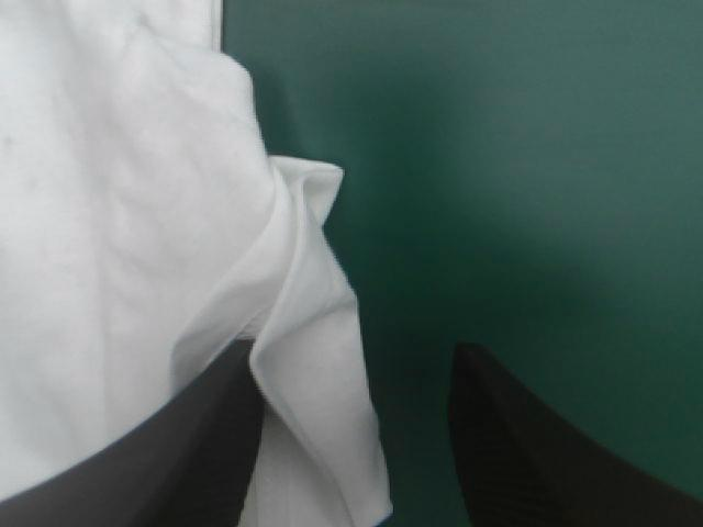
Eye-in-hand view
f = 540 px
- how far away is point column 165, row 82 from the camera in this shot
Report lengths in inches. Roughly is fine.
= 5
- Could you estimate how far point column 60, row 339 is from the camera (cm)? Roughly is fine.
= 14
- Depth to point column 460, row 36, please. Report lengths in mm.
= 120
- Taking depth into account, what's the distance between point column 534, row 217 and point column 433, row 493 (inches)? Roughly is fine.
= 3
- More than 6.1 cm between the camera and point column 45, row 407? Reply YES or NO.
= YES
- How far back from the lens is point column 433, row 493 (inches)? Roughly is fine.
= 6
